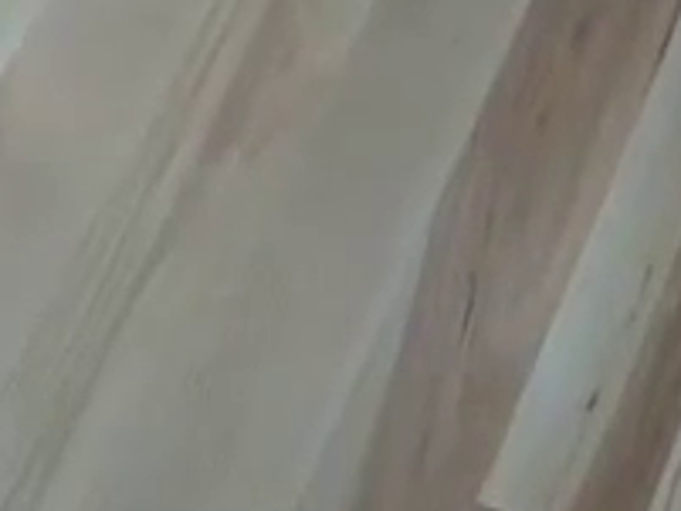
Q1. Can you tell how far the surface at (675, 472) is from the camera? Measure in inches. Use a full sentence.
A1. Relative to the camera, the surface at (675, 472) sits at a depth of 12.0in.

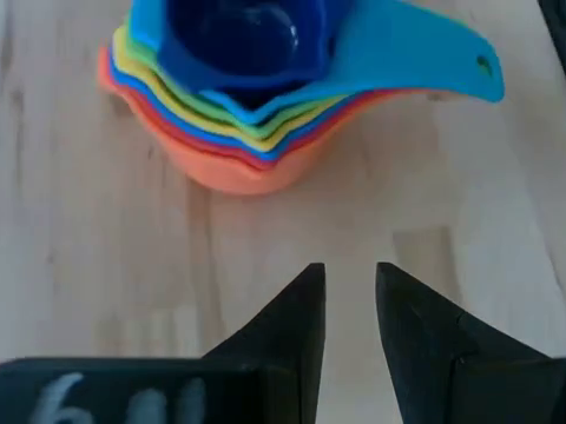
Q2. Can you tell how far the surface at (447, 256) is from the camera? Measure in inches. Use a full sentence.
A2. Relative to the camera, the surface at (447, 256) sits at a depth of 7.2in.

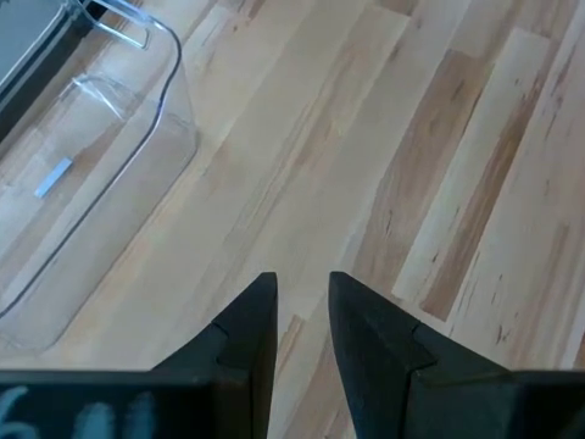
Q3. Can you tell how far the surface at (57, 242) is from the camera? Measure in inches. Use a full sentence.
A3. Relative to the camera, the surface at (57, 242) sits at a depth of 12.4in.

